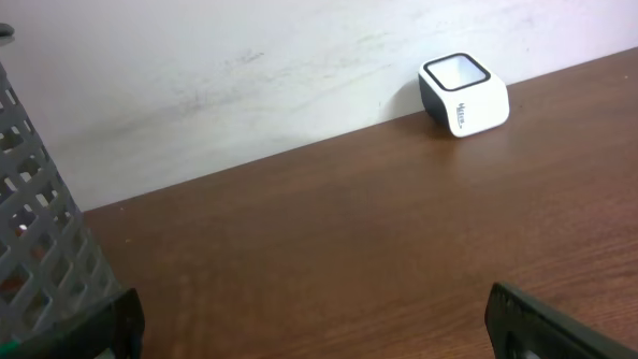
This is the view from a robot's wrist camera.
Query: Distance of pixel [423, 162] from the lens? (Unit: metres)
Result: The depth is 0.472 m.
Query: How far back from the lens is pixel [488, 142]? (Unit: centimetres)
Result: About 47.3 cm.
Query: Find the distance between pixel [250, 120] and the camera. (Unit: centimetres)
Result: The depth is 61.8 cm.
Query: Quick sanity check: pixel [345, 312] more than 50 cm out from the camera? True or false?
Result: false
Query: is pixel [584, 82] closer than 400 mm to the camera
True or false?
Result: false
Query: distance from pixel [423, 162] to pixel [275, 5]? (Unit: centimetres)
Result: ~32.8 cm
